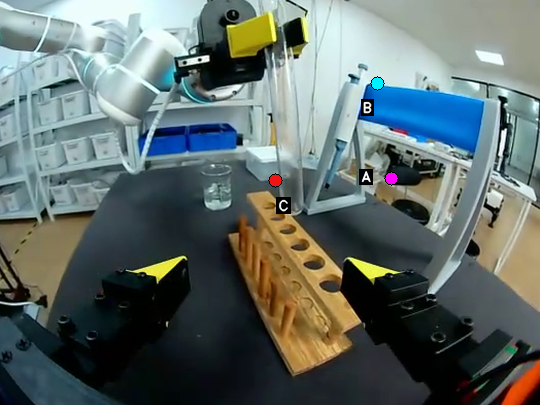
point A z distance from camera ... 1.37 m
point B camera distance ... 2.72 m
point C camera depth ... 0.61 m
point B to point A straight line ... 2.30 m
